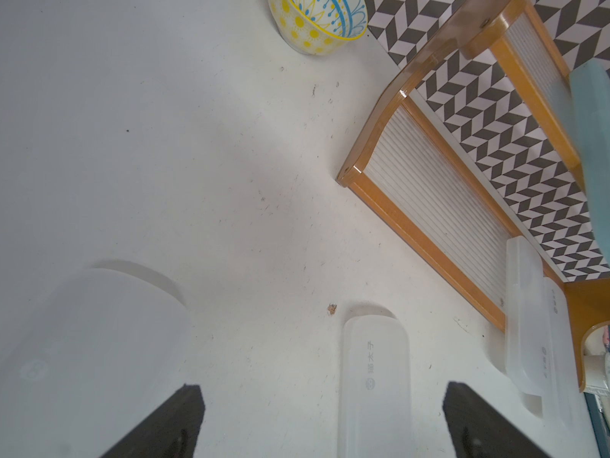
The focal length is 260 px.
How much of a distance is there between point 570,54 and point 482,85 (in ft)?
0.323

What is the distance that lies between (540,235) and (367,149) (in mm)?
543

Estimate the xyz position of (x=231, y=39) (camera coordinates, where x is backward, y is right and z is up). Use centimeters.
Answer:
(-27.5, -7.4, 18.0)

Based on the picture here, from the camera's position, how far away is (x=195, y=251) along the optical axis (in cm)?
20.0

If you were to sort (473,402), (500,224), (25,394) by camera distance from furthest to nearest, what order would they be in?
(500,224) > (25,394) > (473,402)

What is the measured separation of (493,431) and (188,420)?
0.096 meters

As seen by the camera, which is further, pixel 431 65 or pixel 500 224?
pixel 500 224

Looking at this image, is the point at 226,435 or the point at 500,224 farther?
the point at 500,224

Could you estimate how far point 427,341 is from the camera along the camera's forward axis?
295mm

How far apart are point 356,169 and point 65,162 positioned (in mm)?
230

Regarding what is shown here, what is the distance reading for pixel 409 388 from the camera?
0.860 ft

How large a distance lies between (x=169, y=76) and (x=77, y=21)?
0.065 m

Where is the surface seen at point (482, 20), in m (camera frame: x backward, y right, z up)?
(-0.190, 0.127, 0.140)

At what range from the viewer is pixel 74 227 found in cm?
16.9

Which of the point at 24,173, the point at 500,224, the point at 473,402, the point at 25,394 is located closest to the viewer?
the point at 473,402

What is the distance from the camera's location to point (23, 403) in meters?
0.134

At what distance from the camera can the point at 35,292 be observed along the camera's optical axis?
0.150m

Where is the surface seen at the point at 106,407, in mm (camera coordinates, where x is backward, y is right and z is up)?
(-149, -118, -100)

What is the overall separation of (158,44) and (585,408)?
0.819 metres

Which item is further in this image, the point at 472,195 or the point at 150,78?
the point at 472,195

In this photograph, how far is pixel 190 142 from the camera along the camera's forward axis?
22.3 cm

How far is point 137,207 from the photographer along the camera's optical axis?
189 millimetres

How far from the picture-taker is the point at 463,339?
327mm
